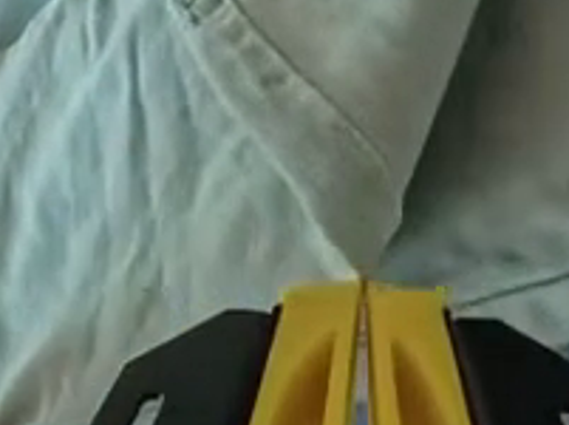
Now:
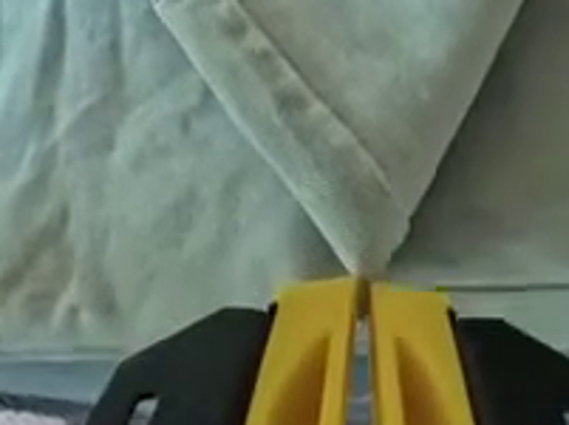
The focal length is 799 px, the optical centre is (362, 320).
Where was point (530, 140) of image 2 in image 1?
[564, 119]
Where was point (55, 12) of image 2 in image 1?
[134, 102]
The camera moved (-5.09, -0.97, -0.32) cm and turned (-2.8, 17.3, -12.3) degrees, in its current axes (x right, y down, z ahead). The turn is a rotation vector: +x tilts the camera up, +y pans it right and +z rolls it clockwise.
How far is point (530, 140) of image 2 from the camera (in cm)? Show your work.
Same point in image 1: (564, 119)
Lens distortion: too large to triangulate
Depth by eye ≈ 24.7 cm
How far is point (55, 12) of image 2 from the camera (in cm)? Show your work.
Same point in image 1: (134, 102)
Lens distortion: too large to triangulate
Depth by eye ≈ 32.0 cm
